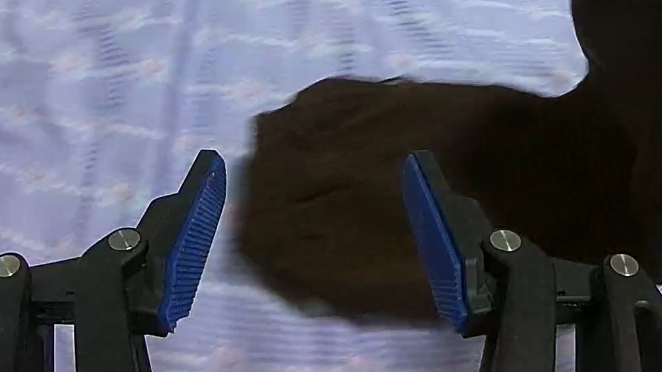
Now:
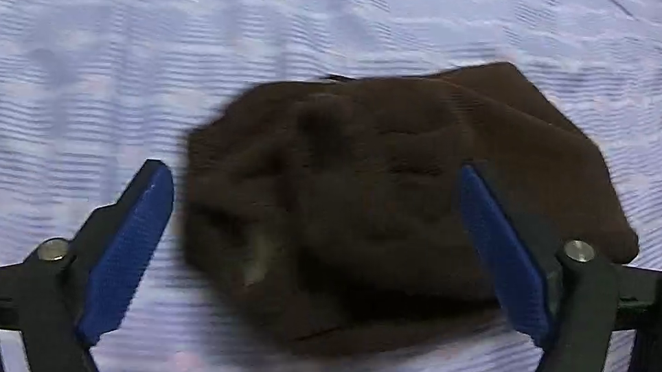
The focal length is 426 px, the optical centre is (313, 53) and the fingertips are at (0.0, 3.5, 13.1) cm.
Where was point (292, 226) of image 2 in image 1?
[349, 222]
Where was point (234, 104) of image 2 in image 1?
[296, 98]
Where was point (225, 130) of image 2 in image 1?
[289, 123]
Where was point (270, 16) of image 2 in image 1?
[333, 13]
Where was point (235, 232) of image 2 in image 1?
[292, 227]
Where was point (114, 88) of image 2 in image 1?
[169, 73]
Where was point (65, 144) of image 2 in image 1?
[114, 125]
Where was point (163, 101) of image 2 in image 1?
[220, 90]
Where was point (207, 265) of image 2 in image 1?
[260, 259]
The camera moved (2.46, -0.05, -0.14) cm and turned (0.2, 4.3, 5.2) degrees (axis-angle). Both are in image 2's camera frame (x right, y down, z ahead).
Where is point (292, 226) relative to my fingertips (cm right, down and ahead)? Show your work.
Same point in image 1: (349, 222)
Lens distortion: too large to triangulate
Depth by eye: about 21.7 cm
Right of the camera: about -1.2 cm
Down from the camera: about 9.3 cm
Offset = (right, down, depth) - fingertips = (-1.2, 9.3, 21.7) - (0.0, 3.5, 13.1) = (-1.2, 5.8, 8.6) cm
Would closing now pinch that exact spot? no
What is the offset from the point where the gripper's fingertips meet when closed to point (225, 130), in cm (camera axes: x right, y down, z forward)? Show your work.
Same point in image 1: (289, 123)
Lens distortion: small
Without the rotation = (289, 123) rotated by (-0.2, -4.3, -5.2) degrees = (263, 128)
Parallax in x = 263 - 225 = 38 px
Pixels from centre = 263 - 313 = -50 px
Depth = (focal length * move right - pixels from centre * move ahead) / parallax = (426 * 2.46 - (-50) * (-0.14)) / 38 = (1047.96 - 7) / 38 = 1040.96 / 38 = 27.4 cm
Right of the camera: about -5.8 cm
Down from the camera: about 5.1 cm
Offset = (right, down, depth) - fingertips = (-5.8, 5.1, 27.4) - (0.0, 3.5, 13.1) = (-5.8, 1.6, 14.3) cm
Would closing now pinch that exact spot? no
